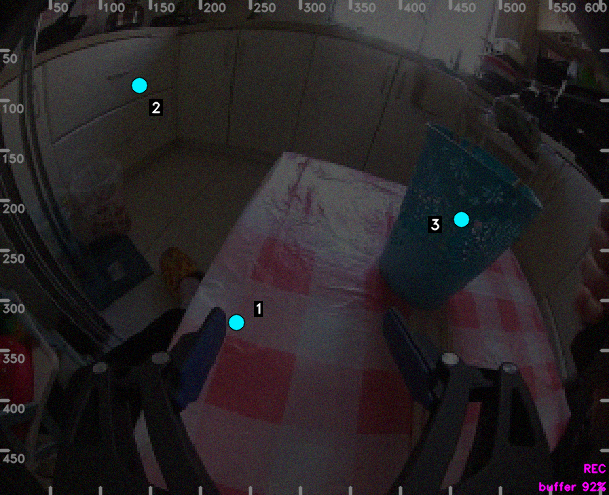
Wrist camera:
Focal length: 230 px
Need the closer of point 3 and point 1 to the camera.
point 3
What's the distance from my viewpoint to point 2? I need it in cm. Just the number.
70.3
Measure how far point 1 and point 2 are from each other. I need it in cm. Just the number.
122.3
